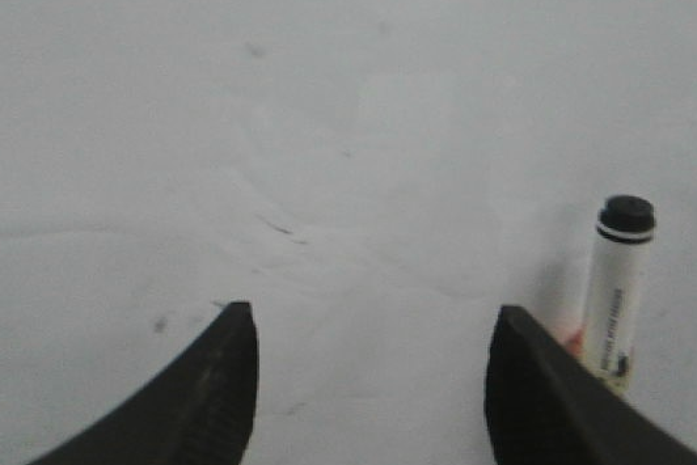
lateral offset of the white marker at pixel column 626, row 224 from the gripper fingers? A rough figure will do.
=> right 7 cm
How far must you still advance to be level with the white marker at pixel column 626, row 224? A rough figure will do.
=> roughly 7 cm
